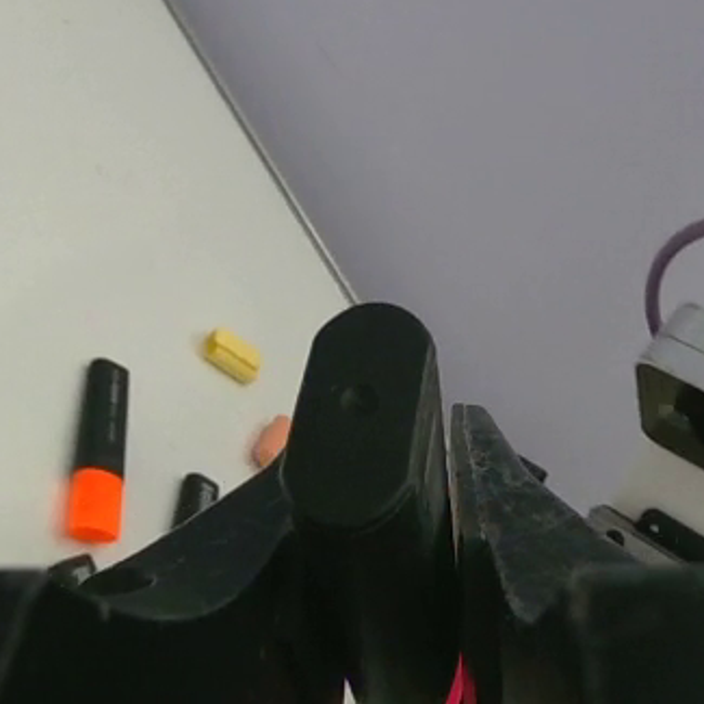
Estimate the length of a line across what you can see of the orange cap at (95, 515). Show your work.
Real span: about 3.6 cm
Endpoints: (95, 468), (95, 542)
Apparent span = 542 - 468 = 74 px
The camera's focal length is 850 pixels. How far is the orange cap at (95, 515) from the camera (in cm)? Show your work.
Distance = focal length * real span / apparent span = 850 * 3.6 / 74 = 41.4 cm
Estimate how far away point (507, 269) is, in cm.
78.4
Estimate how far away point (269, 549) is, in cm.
8.3
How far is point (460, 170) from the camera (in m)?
0.769
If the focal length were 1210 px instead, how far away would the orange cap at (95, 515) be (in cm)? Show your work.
Distance = focal length * real span / apparent span = 1210 * 3.6 / 74 = 58.9 cm
